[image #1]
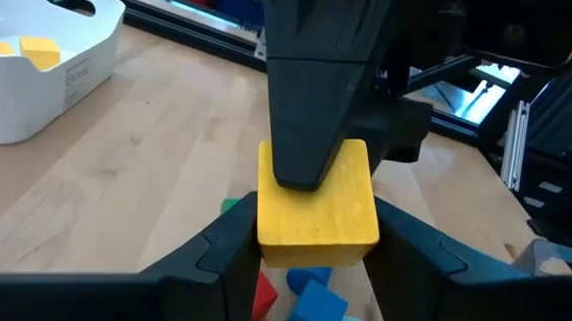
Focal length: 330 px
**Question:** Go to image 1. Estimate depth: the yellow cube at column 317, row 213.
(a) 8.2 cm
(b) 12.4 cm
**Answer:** (a)

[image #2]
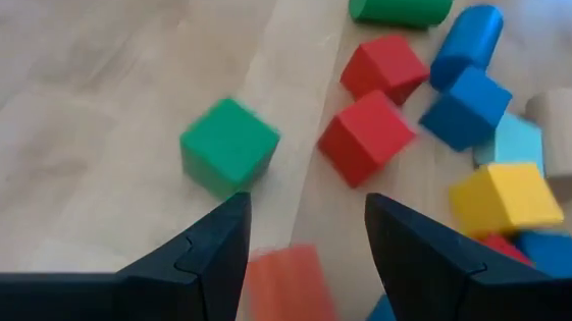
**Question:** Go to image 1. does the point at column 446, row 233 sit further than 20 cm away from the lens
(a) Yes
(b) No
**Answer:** (a)

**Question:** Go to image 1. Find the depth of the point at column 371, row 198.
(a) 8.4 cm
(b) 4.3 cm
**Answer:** (a)

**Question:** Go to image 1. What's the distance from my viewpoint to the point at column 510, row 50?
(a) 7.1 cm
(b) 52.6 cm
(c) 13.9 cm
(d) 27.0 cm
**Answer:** (c)

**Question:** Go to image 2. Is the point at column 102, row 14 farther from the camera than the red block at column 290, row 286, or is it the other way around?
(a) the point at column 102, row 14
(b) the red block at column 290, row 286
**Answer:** (a)

